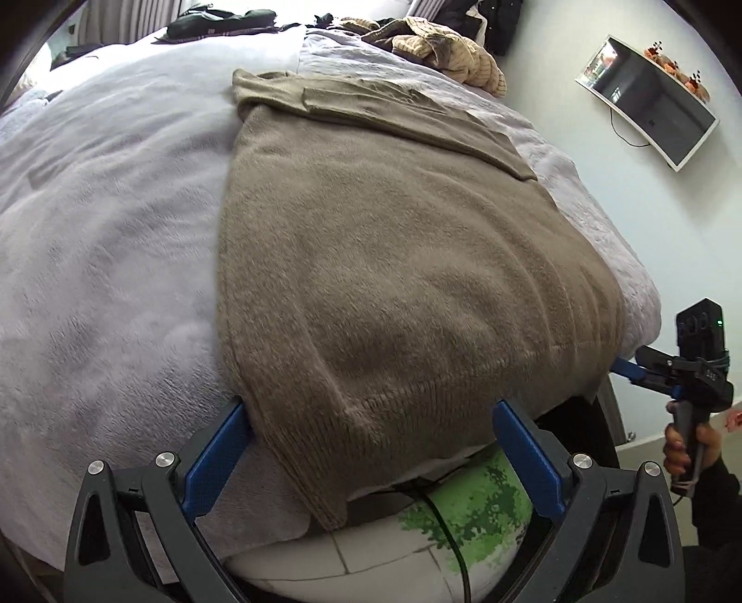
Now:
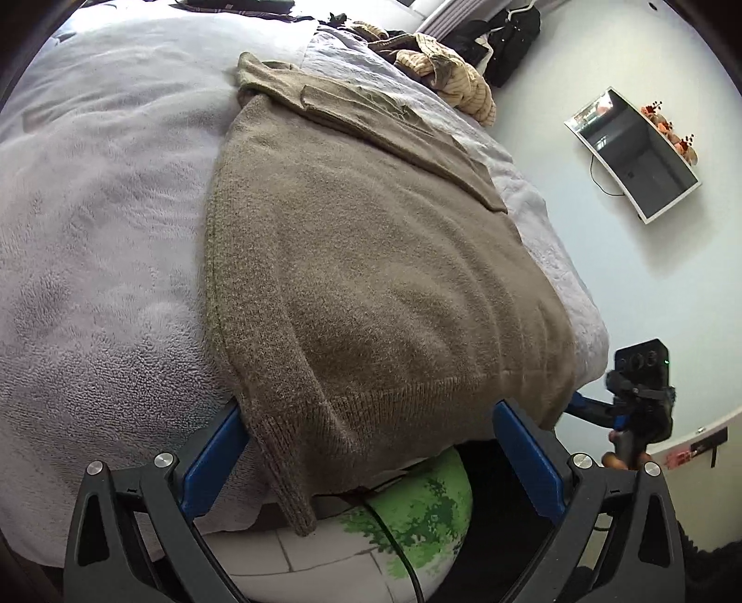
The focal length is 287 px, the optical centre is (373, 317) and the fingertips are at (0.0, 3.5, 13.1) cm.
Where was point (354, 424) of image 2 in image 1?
[394, 422]
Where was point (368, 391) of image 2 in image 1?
[407, 386]
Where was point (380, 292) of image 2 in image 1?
[410, 279]
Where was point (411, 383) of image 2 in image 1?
[453, 372]
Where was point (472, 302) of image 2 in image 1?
[512, 276]
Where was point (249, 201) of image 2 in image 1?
[259, 212]
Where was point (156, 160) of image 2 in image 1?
[165, 189]
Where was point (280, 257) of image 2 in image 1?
[300, 259]
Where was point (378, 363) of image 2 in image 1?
[415, 355]
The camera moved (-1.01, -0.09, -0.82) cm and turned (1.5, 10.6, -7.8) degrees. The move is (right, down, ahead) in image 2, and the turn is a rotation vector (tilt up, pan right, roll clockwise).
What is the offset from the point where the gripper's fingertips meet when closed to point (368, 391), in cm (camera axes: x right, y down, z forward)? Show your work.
Same point in image 1: (407, 386)
Lens distortion: small
Corrected for the turn = (407, 386) rotated by (-1.5, -10.6, 7.8) degrees = (344, 394)
Shift in x = 344 - 368 = -24 px
Pixels from centre = 344 - 373 = -29 px
Depth = (focal length * move right - pixels from centre * move ahead) / shift = (287 * (-1.01) - (-29) * (-0.82)) / (-24) = (-289.87 - 23.78) / (-24) = -313.65 / (-24) = 13.1 cm
Right of the camera = (x - centre x) * depth / focal length = (368 - 373) * 13.1 / 287 = -0.2 cm
Down from the camera = (y - centre y) * depth / focal length = (391 - 317) * 13.1 / 287 = 3.4 cm
From the fingertips = (right, down, depth) - fingertips = (-0.2, 3.4, 13.1) - (0.0, 3.5, 13.1) = (-0.2, -0.1, 0.0) cm
Between the fingers? yes
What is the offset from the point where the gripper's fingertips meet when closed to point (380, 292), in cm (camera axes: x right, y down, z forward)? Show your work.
Same point in image 1: (410, 279)
Lens distortion: small
Corrected for the turn = (410, 279) rotated by (-1.5, -10.6, 7.8) degrees = (361, 289)
Shift in x = 361 - 380 = -19 px
Pixels from centre = 361 - 373 = -12 px
Depth = (focal length * move right - pixels from centre * move ahead) / shift = (287 * (-1.01) - (-12) * (-0.82)) / (-19) = (-289.87 - 9.84) / (-19) = -299.71 / (-19) = 15.8 cm
Right of the camera = (x - centre x) * depth / focal length = (380 - 373) * 15.8 / 287 = 0.4 cm
Down from the camera = (y - centre y) * depth / focal length = (292 - 317) * 15.8 / 287 = -1.4 cm
From the fingertips = (right, down, depth) - fingertips = (0.4, -1.4, 15.8) - (0.0, 3.5, 13.1) = (0.4, -4.9, 2.7) cm
Between the fingers? no
